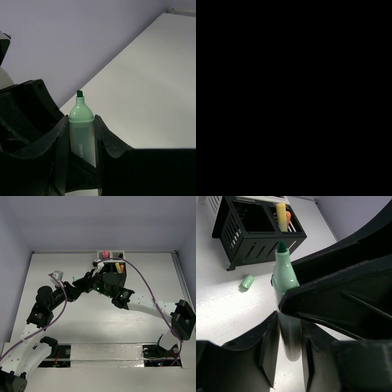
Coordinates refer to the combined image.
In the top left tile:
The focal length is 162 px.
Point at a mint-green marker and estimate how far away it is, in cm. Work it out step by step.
Pixel: (80, 122)
Endpoints: (80, 90), (83, 158)
Size in the image = √((83 − 80)² + (158 − 90)²) = 68 px
Actual size ≈ 6.0 cm
Distance = focal length × actual size / size in the image = 162 × 6.0 / 68 = 14.3 cm
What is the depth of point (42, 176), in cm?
5.9
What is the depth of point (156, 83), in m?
0.474
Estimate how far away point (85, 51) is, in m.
0.594
